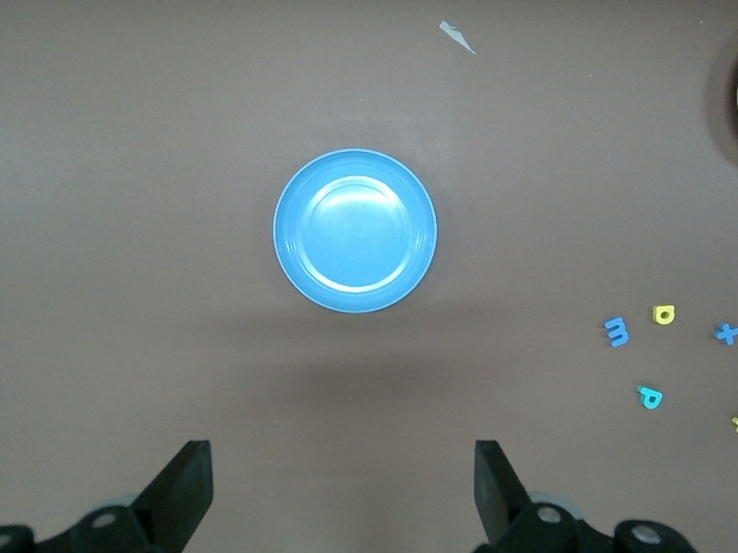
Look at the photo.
(1) Please tell me the depth of point (685, 320) as seen from the camera.
Solution: It's roughly 58.6 cm from the lens.
(2) Please tell me the depth of point (588, 189) as seen from the camera.
Solution: It's roughly 56.0 cm from the lens.
(3) Please tell me the depth of point (677, 153) as seen from the camera.
Solution: It's roughly 55.5 cm from the lens.
(4) Please tell me the depth of point (210, 309) as seen from the camera.
Solution: It's roughly 57.3 cm from the lens.
(5) Please tell me the depth of point (650, 356) as seen from the camera.
Solution: It's roughly 59.3 cm from the lens.
(6) Please tell me the depth of point (70, 452) as seen from the camera.
Solution: It's roughly 59.7 cm from the lens.
(7) Camera distance of point (137, 44)?
Solution: Roughly 52.7 cm.
(8) In the actual world, point (70, 452) is how far from point (210, 309)?
Solution: Looks like 27.9 cm.
